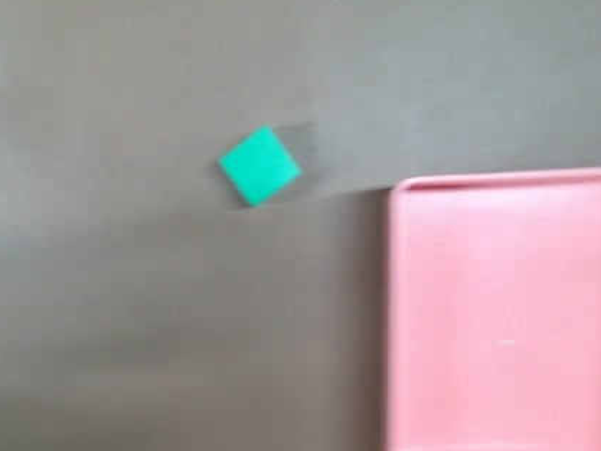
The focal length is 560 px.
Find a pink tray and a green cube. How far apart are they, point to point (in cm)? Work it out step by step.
Pink tray: pixel (544, 376), depth ≈ 52.8 cm
Green cube: pixel (261, 167), depth ≈ 46.3 cm
Offset in the image plane ≈ 32.7 cm
Depth offset = 52.8 − 46.3 = 6.5 cm
Distance = √(offset in the image plane² + depth offset²) = √(32.7² + 6.5²) = 33.3 cm
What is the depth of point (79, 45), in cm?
50.1
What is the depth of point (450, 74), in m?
0.475
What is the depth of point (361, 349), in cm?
54.0
